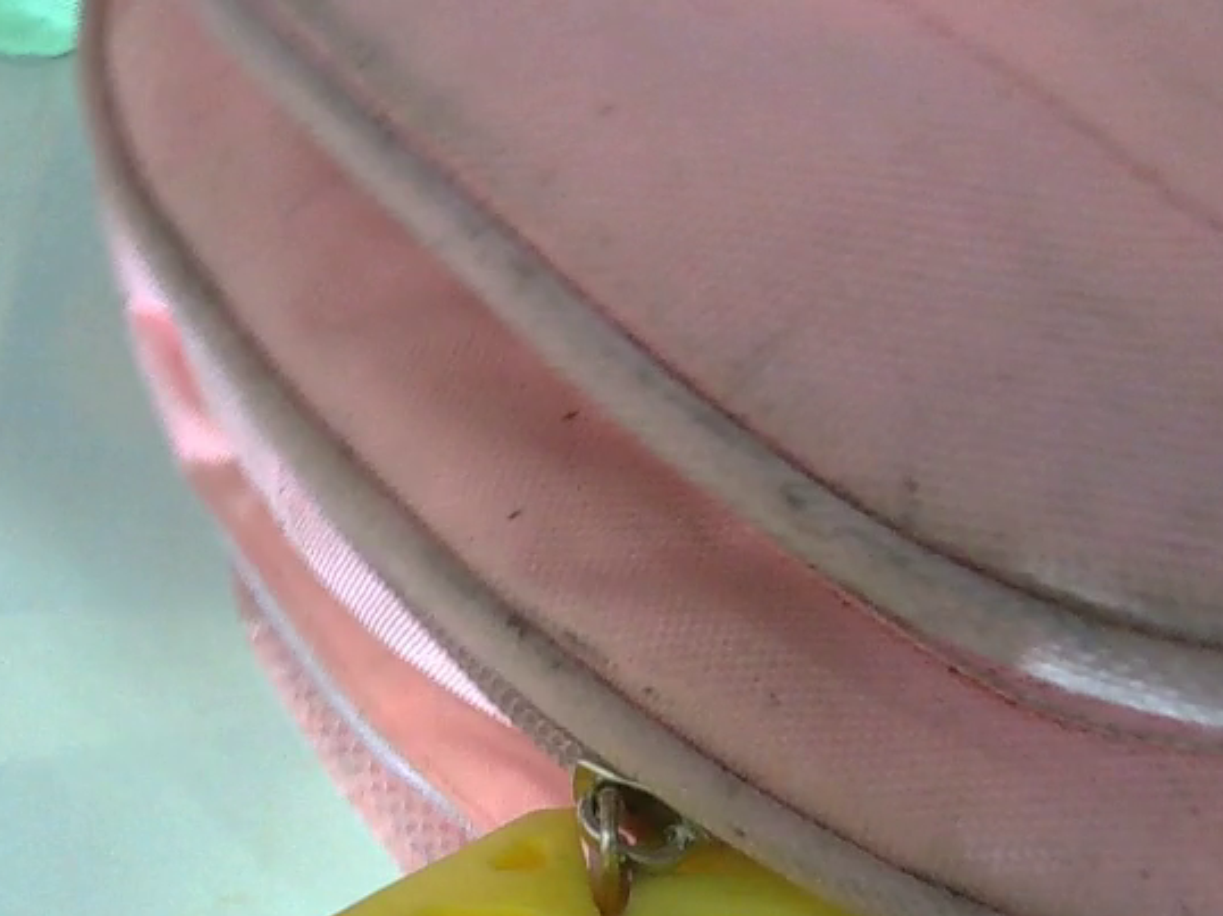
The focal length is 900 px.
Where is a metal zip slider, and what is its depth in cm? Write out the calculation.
Location: (633, 830)
Edges: (574, 781), (652, 872)
Span in pixels = √((652 − 574)² + (872 − 781)²) = 120 px
Physical span ≈ 1.1 cm
Distance from the camera = focal length × physical span / span in pixels = 900 × 1.1 / 120 = 8.3 cm
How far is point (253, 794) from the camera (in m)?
0.280
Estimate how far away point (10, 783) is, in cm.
34.7
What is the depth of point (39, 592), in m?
0.343
